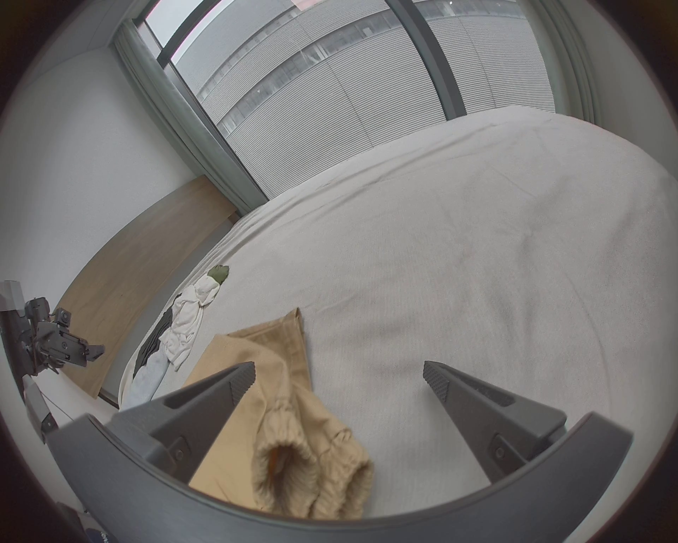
the surface at [364, 237] depth value:
25 centimetres
the surface at [485, 217] observed depth:
16 centimetres
the surface at [406, 108] depth estimate:
77 centimetres
